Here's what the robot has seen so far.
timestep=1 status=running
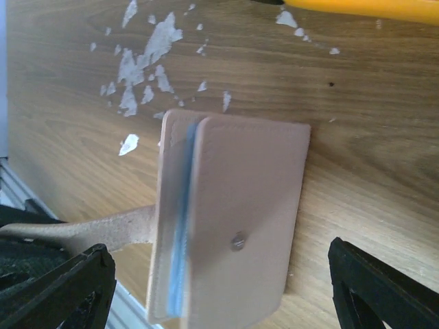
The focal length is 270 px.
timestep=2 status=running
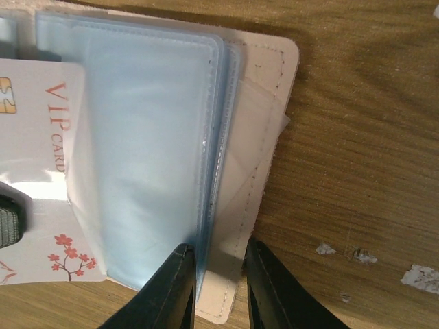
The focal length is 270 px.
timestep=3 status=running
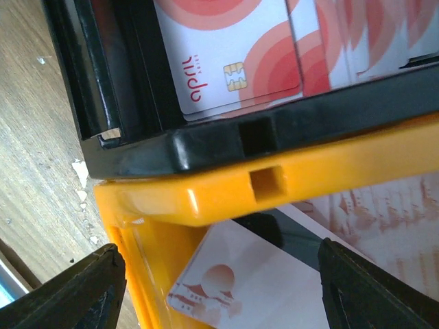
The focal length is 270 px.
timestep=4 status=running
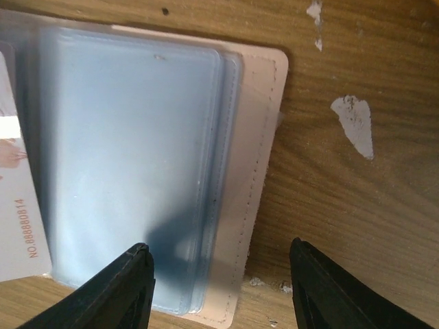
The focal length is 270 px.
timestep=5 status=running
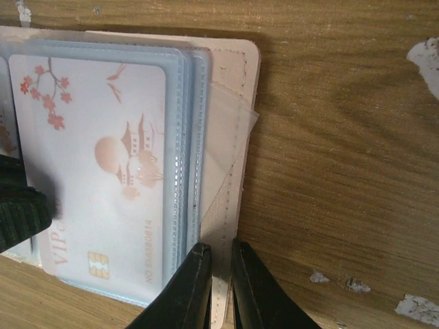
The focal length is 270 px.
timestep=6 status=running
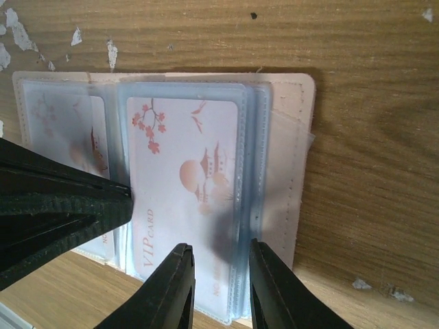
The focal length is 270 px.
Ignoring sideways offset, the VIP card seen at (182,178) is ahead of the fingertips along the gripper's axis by 22 millimeters.
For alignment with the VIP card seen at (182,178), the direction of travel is left.
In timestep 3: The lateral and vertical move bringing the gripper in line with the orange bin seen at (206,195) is 3 millimeters to the left and 43 millimeters up.
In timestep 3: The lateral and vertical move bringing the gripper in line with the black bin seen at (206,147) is 3 millimeters to the left and 51 millimeters up.
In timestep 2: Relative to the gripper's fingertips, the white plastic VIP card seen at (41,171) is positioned 66 millimeters to the left, 27 millimeters up and 15 millimeters forward.
